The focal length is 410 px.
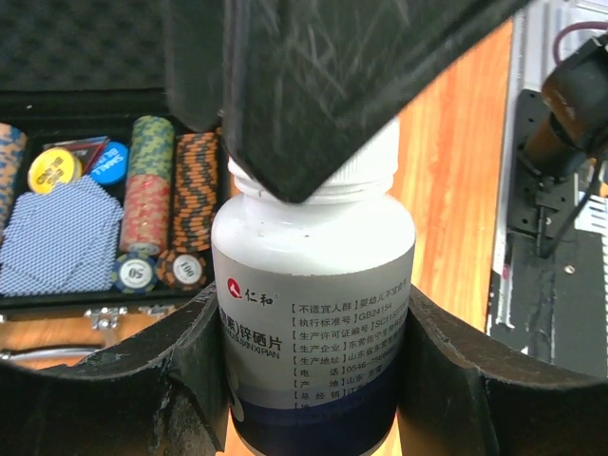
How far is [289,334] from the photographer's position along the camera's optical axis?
0.088 m

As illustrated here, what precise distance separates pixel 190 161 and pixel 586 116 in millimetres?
361

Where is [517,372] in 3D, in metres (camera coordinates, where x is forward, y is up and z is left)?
(0.064, -0.023, -0.034)

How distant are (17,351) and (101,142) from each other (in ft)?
0.683

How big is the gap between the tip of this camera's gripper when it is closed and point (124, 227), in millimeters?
273

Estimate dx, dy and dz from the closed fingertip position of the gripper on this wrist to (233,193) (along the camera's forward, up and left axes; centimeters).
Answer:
(26.7, 5.4, 7.5)

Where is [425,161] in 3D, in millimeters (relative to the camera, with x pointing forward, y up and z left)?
(459, 74, -137)

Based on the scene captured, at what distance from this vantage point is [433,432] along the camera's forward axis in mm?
85

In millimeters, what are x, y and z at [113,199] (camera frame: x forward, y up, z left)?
(395, 27, 180)

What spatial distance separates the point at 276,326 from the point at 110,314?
29.8 cm

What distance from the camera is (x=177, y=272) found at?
1.188 feet

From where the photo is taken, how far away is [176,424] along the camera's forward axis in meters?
0.072

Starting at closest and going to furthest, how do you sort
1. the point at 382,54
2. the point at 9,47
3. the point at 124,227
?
the point at 382,54 → the point at 124,227 → the point at 9,47

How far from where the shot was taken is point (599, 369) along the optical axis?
0.369 metres

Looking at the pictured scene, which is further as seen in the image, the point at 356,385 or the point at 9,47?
the point at 9,47

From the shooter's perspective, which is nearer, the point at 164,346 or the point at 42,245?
the point at 164,346

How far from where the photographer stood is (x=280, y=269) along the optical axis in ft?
0.270

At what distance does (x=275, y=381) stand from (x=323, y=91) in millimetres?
70

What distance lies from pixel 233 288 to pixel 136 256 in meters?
0.310

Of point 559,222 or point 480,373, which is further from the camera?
point 559,222

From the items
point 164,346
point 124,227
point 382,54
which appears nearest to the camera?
point 382,54

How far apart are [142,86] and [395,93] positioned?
438 mm

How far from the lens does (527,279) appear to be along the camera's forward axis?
40.5cm

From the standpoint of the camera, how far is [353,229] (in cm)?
8.5

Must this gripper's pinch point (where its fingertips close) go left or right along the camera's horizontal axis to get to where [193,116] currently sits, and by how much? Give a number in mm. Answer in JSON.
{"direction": "left", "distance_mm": 39}

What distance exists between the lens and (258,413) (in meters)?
0.101

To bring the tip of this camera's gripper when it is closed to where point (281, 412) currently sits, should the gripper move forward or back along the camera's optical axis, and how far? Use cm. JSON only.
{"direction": "back", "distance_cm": 5.2}
